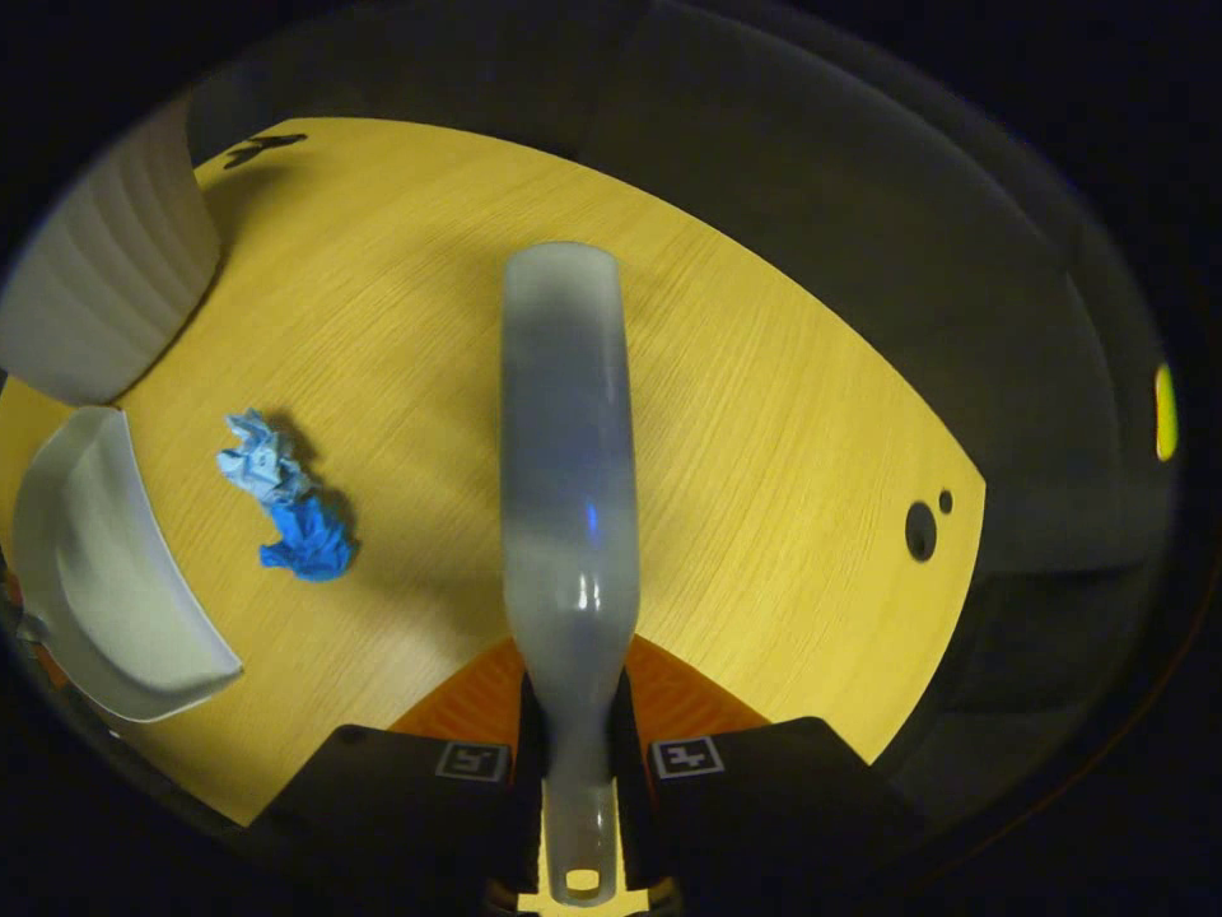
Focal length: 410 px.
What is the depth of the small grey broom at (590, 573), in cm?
10.3
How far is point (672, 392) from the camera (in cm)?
22.2
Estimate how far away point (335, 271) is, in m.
0.202
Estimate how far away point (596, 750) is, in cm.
8.8
